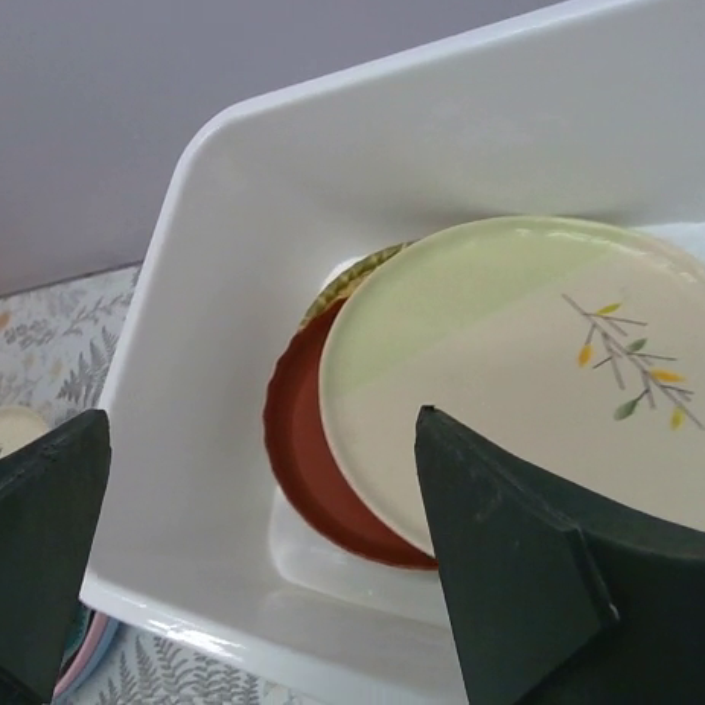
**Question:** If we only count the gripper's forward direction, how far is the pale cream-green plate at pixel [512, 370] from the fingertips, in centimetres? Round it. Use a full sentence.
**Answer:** Ignoring sideways offset, the pale cream-green plate at pixel [512, 370] is ahead of the fingertips along the approach axis by 11 centimetres.

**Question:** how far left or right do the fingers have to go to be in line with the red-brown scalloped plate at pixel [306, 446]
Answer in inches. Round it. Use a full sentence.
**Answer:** In the left-right direction, the red-brown scalloped plate at pixel [306, 446] is displaced from the claw by 1 inch right.

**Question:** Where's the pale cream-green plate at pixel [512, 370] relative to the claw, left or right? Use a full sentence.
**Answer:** To bring the tool in line with the pale cream-green plate at pixel [512, 370], nudge it right.

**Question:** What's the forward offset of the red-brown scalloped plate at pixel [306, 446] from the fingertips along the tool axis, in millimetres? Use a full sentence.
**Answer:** The fingertips would draw level with the red-brown scalloped plate at pixel [306, 446] after a forward move of 94 millimetres.

